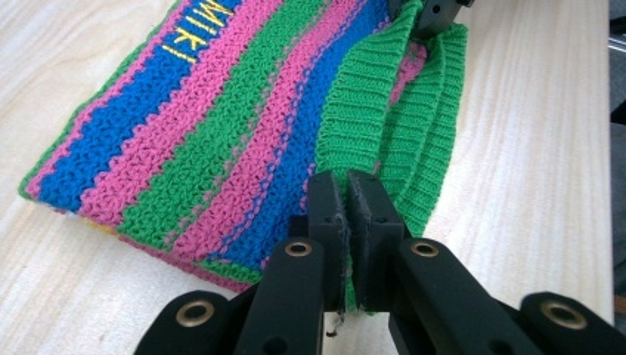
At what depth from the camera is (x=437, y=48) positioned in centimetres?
14.1

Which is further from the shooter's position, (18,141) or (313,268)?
(18,141)

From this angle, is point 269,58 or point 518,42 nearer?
point 269,58

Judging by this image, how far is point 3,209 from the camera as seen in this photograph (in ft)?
0.405

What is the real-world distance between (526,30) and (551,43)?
1.4cm

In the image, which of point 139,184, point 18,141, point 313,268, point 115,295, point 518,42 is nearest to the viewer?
point 313,268

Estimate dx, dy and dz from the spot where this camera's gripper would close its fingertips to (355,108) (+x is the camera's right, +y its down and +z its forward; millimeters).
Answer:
(5, -32, 1)

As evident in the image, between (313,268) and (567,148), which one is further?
(567,148)

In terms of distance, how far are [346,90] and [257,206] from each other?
0.056 meters

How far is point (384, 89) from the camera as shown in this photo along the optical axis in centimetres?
11.6

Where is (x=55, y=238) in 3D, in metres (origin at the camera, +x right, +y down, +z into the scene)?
(-0.098, 0.023, 0.120)

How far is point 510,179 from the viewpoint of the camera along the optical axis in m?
0.136

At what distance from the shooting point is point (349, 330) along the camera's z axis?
105 mm

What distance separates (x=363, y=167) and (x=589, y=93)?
133 millimetres

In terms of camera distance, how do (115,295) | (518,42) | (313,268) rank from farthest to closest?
(518,42), (115,295), (313,268)

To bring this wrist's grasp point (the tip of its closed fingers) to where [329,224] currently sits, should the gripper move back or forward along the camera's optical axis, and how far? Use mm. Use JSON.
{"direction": "back", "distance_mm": 37}

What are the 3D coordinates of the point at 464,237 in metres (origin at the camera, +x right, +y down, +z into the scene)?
(0.060, 0.024, 0.126)

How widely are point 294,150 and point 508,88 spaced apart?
4.59 inches

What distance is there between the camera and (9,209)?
0.124 meters

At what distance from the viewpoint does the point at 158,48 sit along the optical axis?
0.107 meters

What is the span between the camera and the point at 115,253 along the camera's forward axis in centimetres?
11.9

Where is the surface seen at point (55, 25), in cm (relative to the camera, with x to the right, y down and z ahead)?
(-12.7, -7.5, 15.7)

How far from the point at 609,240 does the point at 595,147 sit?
4.3 cm

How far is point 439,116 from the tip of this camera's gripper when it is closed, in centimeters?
5.4

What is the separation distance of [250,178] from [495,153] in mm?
109

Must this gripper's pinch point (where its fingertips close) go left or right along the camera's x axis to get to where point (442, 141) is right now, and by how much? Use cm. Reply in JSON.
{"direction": "right", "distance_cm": 3.9}

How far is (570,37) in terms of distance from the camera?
167 millimetres
